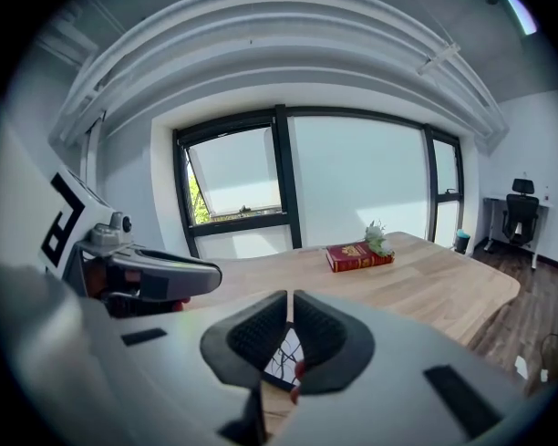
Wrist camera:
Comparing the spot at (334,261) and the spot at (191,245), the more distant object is the spot at (191,245).
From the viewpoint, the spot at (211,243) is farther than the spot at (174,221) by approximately 21.1 cm.
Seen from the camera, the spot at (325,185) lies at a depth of 109.3 cm.
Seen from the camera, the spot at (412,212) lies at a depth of 112.8 cm.
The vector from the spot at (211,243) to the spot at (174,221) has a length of 36.5 cm.
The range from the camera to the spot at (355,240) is 118.5 cm.
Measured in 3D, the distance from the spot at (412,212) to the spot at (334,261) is 141.8 cm.
